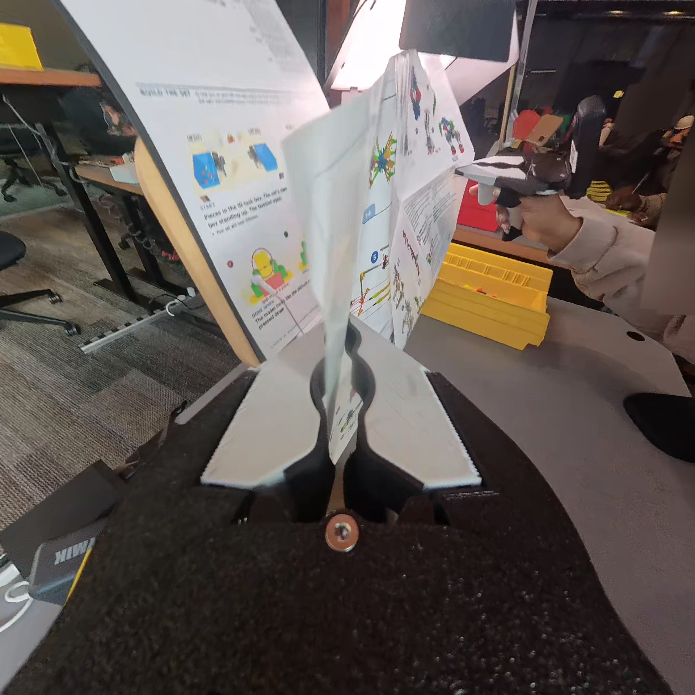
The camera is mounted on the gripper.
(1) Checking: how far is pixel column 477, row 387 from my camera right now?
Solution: Approximately 53.1 cm
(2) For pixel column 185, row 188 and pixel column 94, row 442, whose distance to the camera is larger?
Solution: Pixel column 94, row 442
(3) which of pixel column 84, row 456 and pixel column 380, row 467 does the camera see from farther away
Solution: Pixel column 84, row 456
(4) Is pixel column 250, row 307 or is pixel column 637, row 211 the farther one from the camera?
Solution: Pixel column 637, row 211
